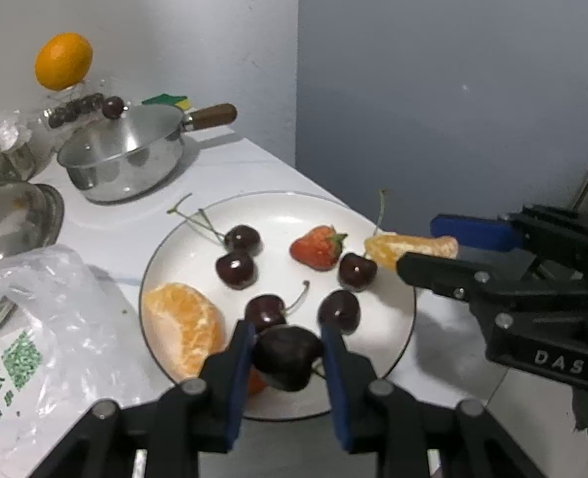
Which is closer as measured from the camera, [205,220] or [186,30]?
[205,220]

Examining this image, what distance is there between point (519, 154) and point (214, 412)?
38.2cm

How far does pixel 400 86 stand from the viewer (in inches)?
14.10

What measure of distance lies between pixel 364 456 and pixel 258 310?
0.112 meters

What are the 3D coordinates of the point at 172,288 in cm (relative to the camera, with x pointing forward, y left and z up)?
(18.0, 7.7, -3.1)

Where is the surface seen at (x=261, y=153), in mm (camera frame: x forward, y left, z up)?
(391, 42, 115)

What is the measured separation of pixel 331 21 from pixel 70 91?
40.7 centimetres

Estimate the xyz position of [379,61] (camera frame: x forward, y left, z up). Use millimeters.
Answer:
(360, -121, 249)

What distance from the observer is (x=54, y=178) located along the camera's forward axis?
36.2 centimetres

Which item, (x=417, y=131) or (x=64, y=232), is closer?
(x=64, y=232)

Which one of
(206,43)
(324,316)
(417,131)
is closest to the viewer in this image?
(324,316)

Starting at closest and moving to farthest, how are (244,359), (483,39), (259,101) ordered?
1. (244,359)
2. (483,39)
3. (259,101)

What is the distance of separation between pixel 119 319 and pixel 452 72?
1.413 feet

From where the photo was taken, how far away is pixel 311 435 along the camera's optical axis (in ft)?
0.493

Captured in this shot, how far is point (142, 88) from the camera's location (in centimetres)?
51.0

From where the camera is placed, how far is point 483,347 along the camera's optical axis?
191mm

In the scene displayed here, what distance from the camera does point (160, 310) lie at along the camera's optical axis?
175 millimetres

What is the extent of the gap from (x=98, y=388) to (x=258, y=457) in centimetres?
10.1

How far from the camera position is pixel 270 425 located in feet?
0.508

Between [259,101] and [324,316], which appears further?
[259,101]

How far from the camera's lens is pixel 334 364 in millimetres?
90

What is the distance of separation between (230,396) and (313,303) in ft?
0.459

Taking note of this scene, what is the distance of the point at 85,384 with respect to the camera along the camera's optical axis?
0.445 feet
